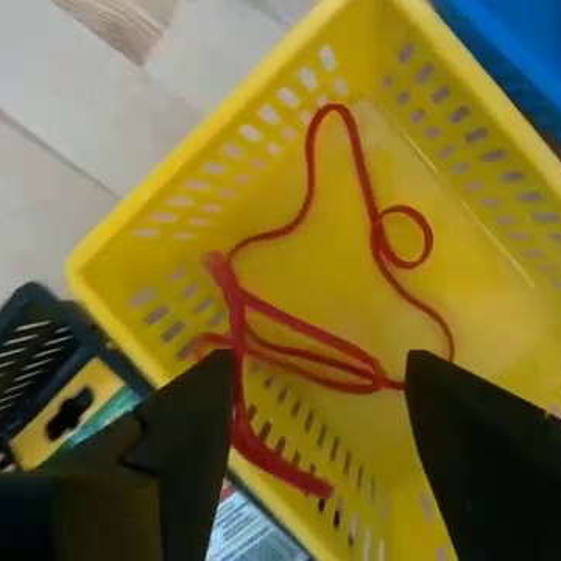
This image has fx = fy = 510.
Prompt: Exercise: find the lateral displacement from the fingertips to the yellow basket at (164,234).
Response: 4.5 centimeters to the left.

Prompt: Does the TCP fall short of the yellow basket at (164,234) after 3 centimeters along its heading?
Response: Yes.

